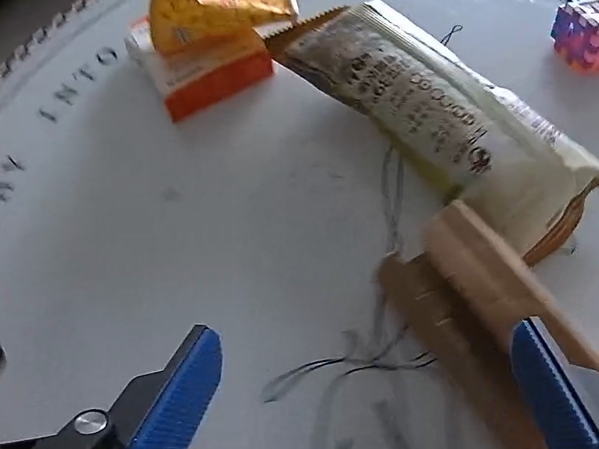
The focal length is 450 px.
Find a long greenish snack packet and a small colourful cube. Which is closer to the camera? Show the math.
Long greenish snack packet: pixel (440, 106), depth ≈ 18.8 cm
Small colourful cube: pixel (589, 35), depth ≈ 24.2 cm
Compare the depths: 18.8 < 24.2
Closer to the camera: long greenish snack packet
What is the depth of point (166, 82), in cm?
23.0
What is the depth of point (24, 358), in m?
0.169
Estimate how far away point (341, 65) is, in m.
0.208
